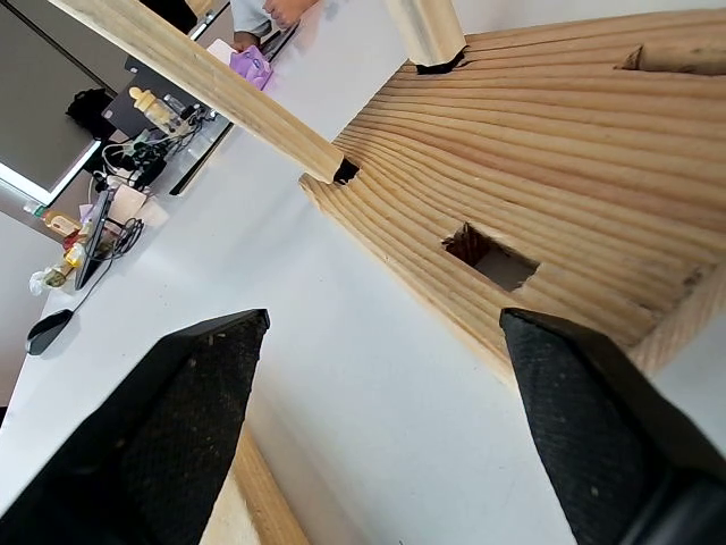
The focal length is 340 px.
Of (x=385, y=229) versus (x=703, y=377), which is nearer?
(x=703, y=377)

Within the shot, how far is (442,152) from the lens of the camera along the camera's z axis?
165mm

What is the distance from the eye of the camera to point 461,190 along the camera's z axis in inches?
5.64

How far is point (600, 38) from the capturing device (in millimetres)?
140

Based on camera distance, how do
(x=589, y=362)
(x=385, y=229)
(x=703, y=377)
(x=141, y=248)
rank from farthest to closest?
1. (x=141, y=248)
2. (x=385, y=229)
3. (x=703, y=377)
4. (x=589, y=362)

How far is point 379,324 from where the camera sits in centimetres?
15.9

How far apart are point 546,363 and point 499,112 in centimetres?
12.8

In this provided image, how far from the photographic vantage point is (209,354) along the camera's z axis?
0.07 meters

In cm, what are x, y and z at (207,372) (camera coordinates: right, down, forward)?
(-3.3, 1.5, 6.8)

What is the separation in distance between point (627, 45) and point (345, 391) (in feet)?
0.57

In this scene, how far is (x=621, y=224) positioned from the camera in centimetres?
9.7

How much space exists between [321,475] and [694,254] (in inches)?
5.35

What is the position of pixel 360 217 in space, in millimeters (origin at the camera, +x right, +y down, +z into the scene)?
(-7, -40, 177)

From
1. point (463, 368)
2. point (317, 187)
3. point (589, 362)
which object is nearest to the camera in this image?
point (589, 362)

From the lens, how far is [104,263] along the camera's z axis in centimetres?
73.2

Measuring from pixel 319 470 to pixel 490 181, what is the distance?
0.436 feet

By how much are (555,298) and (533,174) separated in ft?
0.17

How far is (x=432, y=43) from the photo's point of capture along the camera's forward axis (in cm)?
18.0

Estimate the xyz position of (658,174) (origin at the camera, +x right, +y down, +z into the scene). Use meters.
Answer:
(0.080, -0.034, 0.097)

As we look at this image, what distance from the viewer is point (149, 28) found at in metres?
0.15

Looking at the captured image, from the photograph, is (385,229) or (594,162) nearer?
(594,162)

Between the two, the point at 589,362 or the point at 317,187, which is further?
the point at 317,187

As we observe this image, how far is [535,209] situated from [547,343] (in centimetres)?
6.2
